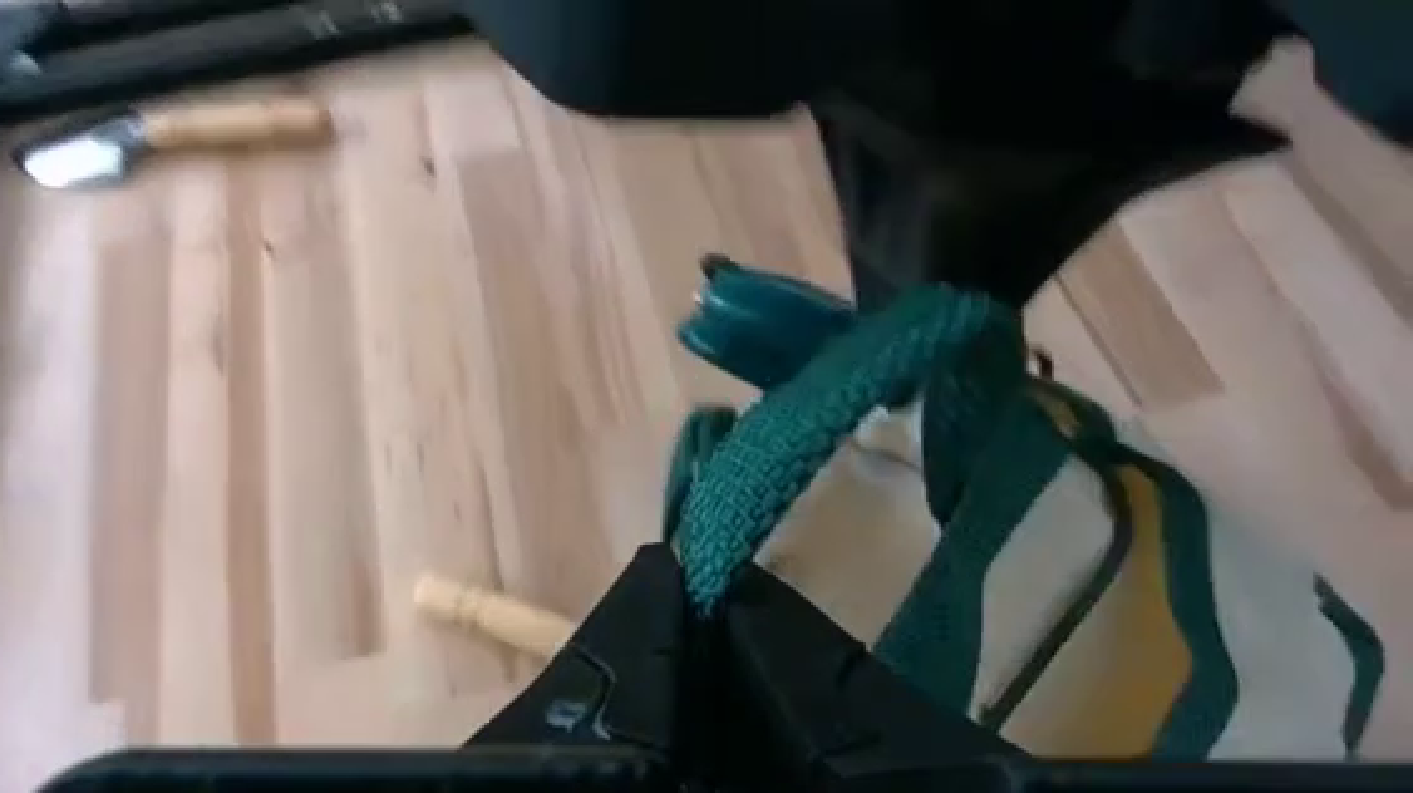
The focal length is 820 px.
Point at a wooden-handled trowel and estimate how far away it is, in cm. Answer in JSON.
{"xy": [76, 159], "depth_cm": 42.4}
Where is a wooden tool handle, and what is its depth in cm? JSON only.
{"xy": [277, 121], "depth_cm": 41.9}
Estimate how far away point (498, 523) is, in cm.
32.7
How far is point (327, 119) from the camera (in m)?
0.43
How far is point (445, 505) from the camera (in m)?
0.33
